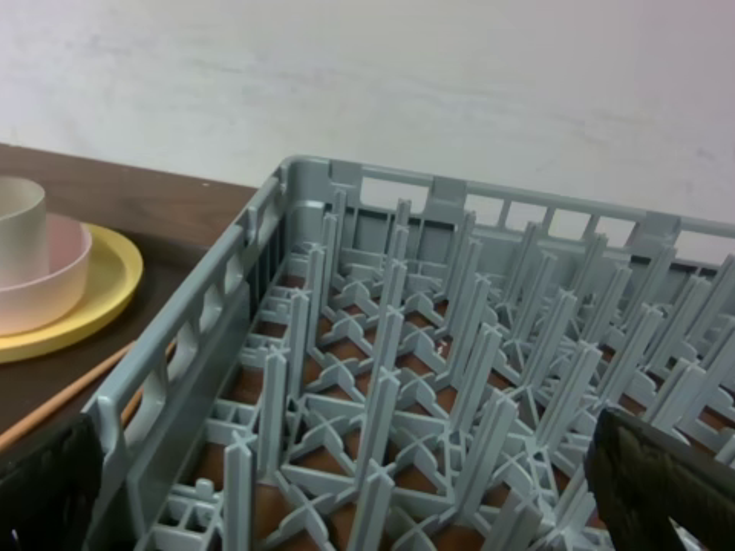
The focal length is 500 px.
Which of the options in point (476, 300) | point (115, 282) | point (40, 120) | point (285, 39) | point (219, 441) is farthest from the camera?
point (40, 120)

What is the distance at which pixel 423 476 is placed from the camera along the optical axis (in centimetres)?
28.6

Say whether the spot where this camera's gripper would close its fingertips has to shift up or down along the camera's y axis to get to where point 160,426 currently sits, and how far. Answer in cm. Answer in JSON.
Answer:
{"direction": "down", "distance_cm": 3.6}

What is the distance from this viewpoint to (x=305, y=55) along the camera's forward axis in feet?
1.76

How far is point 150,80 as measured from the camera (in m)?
0.57

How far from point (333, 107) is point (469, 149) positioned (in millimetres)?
160

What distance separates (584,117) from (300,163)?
0.31m

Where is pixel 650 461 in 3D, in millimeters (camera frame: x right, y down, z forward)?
(44, 29, 80)

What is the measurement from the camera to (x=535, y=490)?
0.909 feet

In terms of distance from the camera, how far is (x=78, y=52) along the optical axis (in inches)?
22.12

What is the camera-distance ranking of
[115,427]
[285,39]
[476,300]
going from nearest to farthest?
[115,427] → [476,300] → [285,39]

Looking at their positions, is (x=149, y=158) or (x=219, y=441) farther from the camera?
(x=149, y=158)

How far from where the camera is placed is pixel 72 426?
0.09 meters

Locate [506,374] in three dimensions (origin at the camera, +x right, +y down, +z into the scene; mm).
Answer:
(99, 71, 366)

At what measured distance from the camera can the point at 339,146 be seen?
0.58 meters

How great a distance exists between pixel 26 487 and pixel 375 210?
1.321 ft

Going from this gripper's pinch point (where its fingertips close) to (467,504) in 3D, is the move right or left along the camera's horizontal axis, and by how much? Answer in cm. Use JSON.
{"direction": "right", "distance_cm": 5.8}

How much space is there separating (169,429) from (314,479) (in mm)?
80

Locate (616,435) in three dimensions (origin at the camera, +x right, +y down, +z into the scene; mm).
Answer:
(42, 27, 87)

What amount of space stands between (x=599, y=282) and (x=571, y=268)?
0.03 m

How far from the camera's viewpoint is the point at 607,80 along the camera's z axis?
0.51 meters

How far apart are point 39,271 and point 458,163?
16.84 inches

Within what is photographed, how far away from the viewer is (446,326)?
399 mm

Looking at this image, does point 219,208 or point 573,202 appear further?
point 219,208

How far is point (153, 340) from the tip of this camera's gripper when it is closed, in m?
0.15

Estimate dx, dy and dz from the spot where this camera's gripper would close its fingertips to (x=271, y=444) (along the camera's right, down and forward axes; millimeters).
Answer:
(-43, 53, 159)

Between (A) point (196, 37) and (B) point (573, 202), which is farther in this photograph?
(A) point (196, 37)
